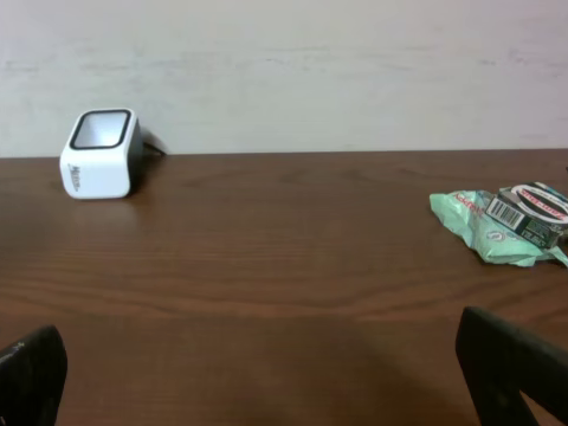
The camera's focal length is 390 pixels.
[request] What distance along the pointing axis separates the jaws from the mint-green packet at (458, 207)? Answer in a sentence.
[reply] The along-axis distance from the fingertips to the mint-green packet at (458, 207) works out to 0.298 metres.
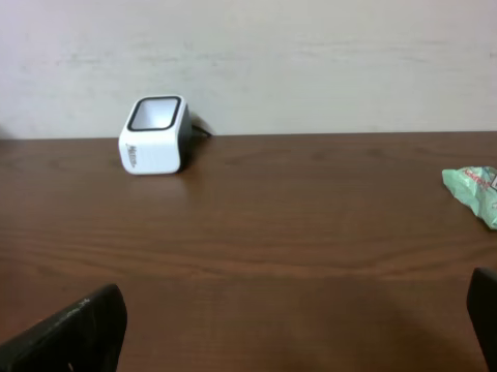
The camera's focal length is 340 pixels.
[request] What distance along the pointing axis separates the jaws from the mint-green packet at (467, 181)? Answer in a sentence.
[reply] The along-axis distance from the fingertips to the mint-green packet at (467, 181) works out to 0.297 metres.
